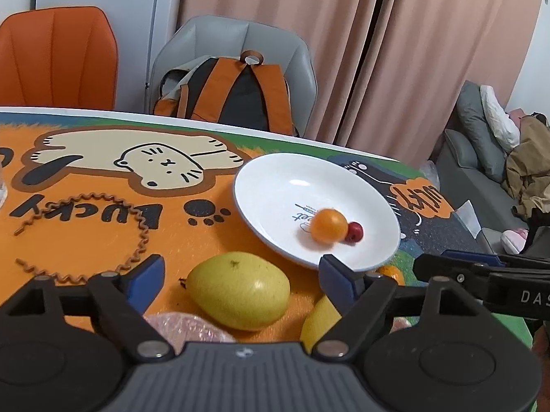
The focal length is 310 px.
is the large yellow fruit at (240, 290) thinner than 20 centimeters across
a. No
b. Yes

b. Yes

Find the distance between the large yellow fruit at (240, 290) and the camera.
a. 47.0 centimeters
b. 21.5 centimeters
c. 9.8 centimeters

b. 21.5 centimeters

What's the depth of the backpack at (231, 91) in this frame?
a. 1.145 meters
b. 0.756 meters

b. 0.756 meters

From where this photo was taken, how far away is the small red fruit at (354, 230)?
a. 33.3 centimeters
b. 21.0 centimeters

a. 33.3 centimeters

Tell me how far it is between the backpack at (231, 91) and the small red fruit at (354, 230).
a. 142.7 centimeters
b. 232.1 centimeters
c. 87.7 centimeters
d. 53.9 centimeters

d. 53.9 centimeters

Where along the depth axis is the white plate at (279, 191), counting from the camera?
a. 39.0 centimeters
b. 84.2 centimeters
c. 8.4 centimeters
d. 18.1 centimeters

a. 39.0 centimeters

